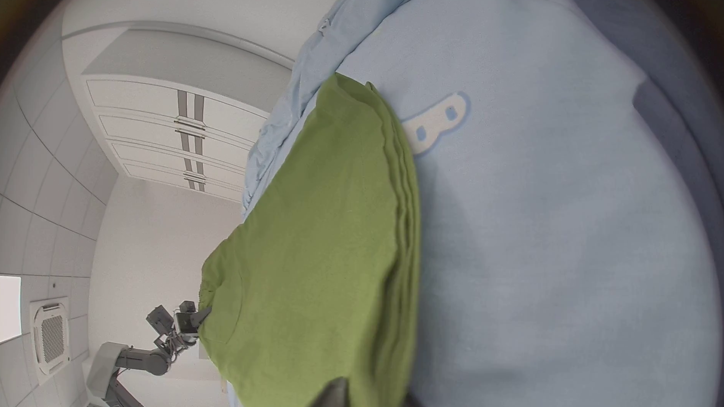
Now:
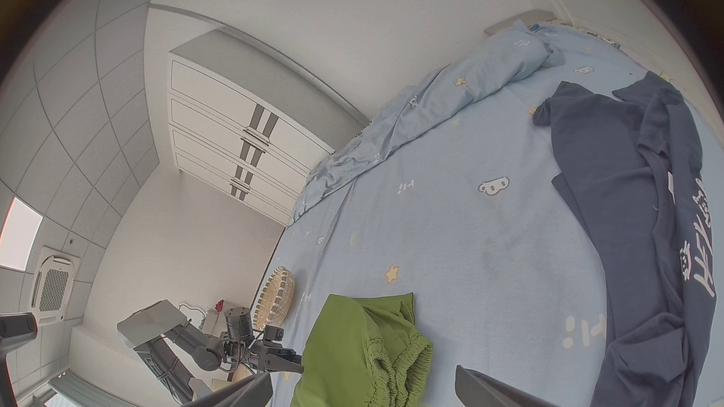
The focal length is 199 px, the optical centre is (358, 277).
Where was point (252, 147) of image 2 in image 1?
[191, 136]
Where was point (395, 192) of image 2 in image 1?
hidden
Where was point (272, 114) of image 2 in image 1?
[196, 95]
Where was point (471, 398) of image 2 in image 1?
on the gripper
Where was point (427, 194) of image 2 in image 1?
hidden
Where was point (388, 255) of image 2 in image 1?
hidden
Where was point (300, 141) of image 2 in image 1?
[235, 115]
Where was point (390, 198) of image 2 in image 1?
hidden
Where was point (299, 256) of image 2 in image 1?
hidden
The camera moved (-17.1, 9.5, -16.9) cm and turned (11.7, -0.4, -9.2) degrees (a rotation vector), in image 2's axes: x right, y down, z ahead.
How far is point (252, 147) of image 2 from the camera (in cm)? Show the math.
In image 1: (191, 136)
Lens distortion: too large to triangulate
Estimated depth ≈ 136.9 cm
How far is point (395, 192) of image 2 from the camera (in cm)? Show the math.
In image 1: hidden, so can't triangulate
Estimated depth ≈ 48.6 cm
